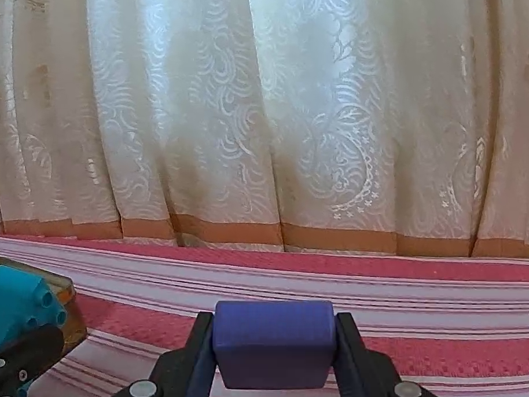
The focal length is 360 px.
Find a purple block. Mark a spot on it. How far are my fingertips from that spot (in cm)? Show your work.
Where the fingertips would meet: pixel (275, 328), depth ≈ 12.9 cm
Purple block: pixel (266, 344), depth ≈ 10.4 cm
Ahead = object depth − fingertip depth = 10.4 − 12.9 = -2.5 cm
Right of the fingertips ≈ -0.3 cm
Down from the fingertips ≈ -0.2 cm
Distance = √(ahead² + right² + down²) = √((-2.5)² + (-0.3)² + (-0.2)²) = 2.5 cm
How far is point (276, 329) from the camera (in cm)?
10.7
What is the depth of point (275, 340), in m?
0.10
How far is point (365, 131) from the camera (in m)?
0.40
